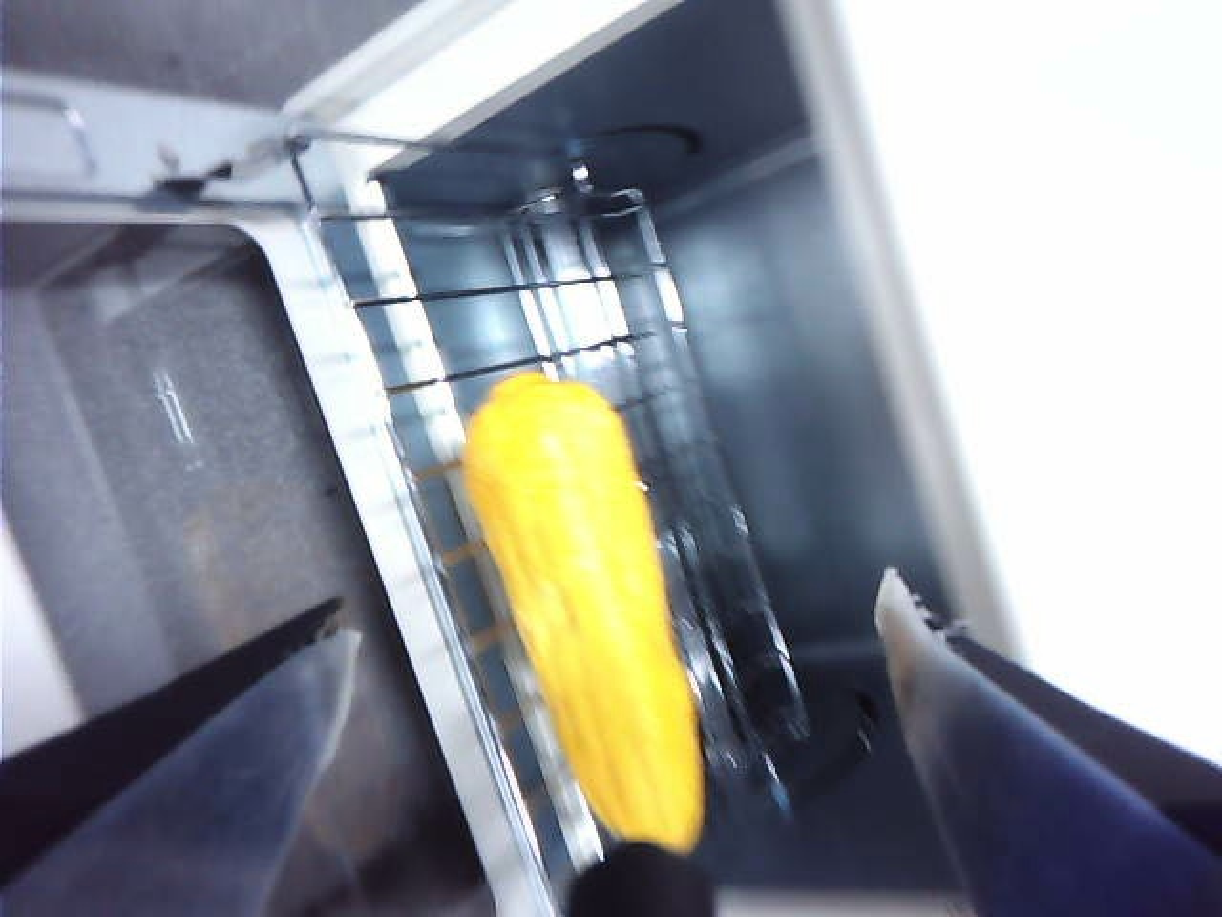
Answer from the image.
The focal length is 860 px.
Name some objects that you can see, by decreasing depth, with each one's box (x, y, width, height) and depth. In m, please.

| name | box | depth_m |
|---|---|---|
| metal wire dish rack | [284, 130, 526, 760] | 0.380 |
| gray sink | [2, 222, 491, 691] | 0.244 |
| yellow toy corn | [464, 374, 241, 478] | 0.213 |

